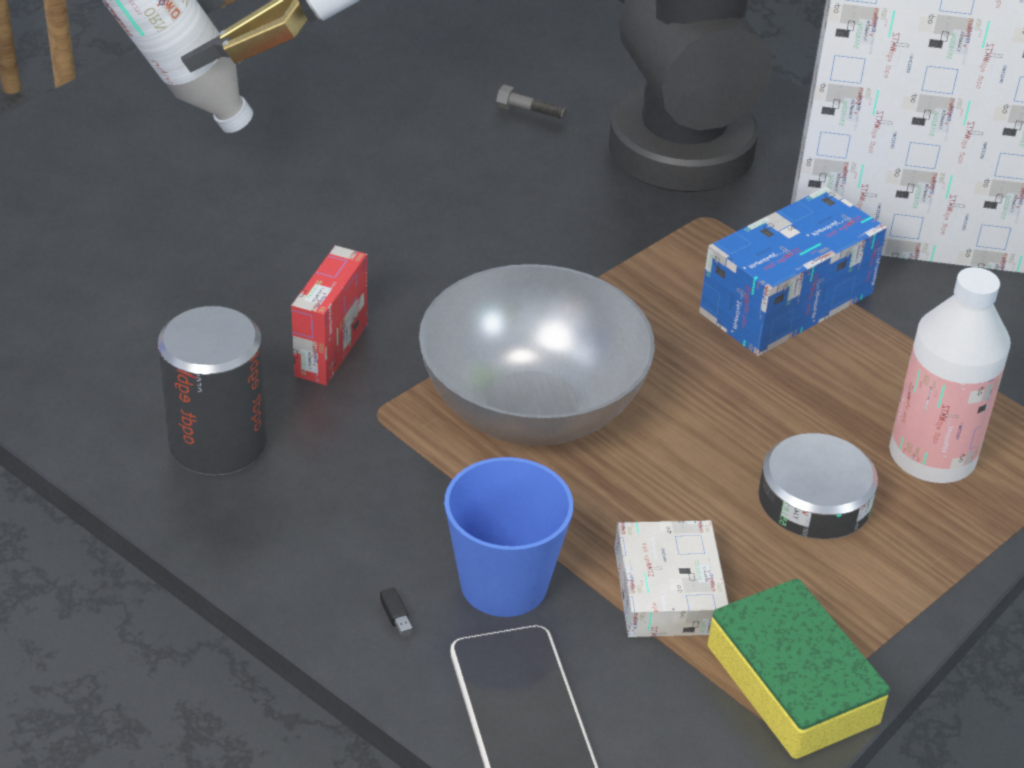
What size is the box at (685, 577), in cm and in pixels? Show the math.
Real size ≈ 7.2 cm
Endpoints: (620, 580), (722, 576)
Size in pixels = √((722 − 620)² + (580 − 576)²) = 102 px
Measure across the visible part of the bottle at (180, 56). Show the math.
Real size ≈ 5.9 cm
Endpoints: (158, 74), (217, 30)
Size in pixels = √((217 − 158)² + (74 − 30)²) = 74 px
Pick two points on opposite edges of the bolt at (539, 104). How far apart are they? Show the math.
Real size ≈ 6.7 cm
Endpoints: (497, 94), (565, 111)
Size in pixels = √((565 − 497)² + (111 − 94)²) = 70 px
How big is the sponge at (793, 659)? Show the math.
Real size ≈ 11.6 cm
Endpoints: (746, 597), (850, 735)
Size in pixels = √((850 − 746)² + (735 − 597)²) = 173 px
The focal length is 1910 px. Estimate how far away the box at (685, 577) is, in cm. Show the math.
Depth = focal length × real size ÷ size in pixels = 1910 × 7.2 ÷ 102 = 134.8 cm
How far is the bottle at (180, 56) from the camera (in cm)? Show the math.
Depth = focal length × real size ÷ size in pixels = 1910 × 5.9 ÷ 74 = 152.3 cm
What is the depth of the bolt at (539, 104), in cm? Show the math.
Depth = focal length × real size ÷ size in pixels = 1910 × 6.7 ÷ 70 = 182.8 cm
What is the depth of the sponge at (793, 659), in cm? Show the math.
Depth = focal length × real size ÷ size in pixels = 1910 × 11.6 ÷ 173 = 128.1 cm
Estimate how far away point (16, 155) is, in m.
1.724
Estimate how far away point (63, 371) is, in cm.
151.2
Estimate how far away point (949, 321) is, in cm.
138.2
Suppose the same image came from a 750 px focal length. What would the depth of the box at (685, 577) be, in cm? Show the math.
Depth = focal length × real size ÷ size in pixels = 750 × 7.2 ÷ 102 = 52.9 cm
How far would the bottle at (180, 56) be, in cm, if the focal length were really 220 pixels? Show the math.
Depth = focal length × real size ÷ size in pixels = 220 × 5.9 ÷ 74 = 17.5 cm
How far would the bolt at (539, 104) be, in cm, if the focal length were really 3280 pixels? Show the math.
Depth = focal length × real size ÷ size in pixels = 3280 × 6.7 ÷ 70 = 313.9 cm
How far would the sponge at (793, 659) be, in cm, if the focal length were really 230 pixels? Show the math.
Depth = focal length × real size ÷ size in pixels = 230 × 11.6 ÷ 173 = 15.4 cm
